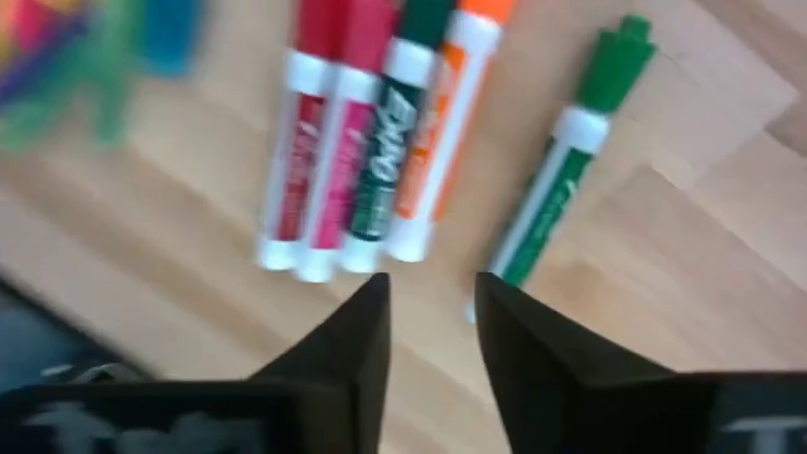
Prompt: gripper to the pink marker at pixel x=351, y=100: go left or go right?
Response: left

Prompt: Where do I need to move, side to side and up and down, to be pointing at the green-capped white marker at pixel x=626, y=49? Round it.
Response: 0.06 m right, 0.06 m up

Prompt: remaining TCP advance to the green-capped white marker at pixel x=626, y=49? Round it.
Response: 0.04 m

Prompt: Robot self-check: advance 0.12 m in gripper direction; still short of the pink marker at pixel x=351, y=100?
Response: no

